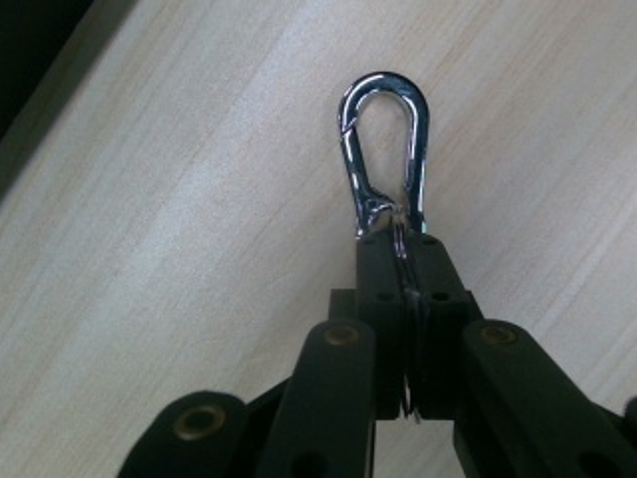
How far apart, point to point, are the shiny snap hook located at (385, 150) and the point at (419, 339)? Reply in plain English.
Roughly 5.5cm in a straight line.

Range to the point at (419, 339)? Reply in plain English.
Close to 8.1cm.

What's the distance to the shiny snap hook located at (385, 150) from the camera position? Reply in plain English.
It's roughly 11.5cm from the lens.

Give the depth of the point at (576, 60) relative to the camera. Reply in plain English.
The point at (576, 60) sits about 11.1cm away.

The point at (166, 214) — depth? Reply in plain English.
Roughly 11.8cm.

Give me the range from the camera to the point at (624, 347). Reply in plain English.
The camera is 12.3cm from the point at (624, 347).

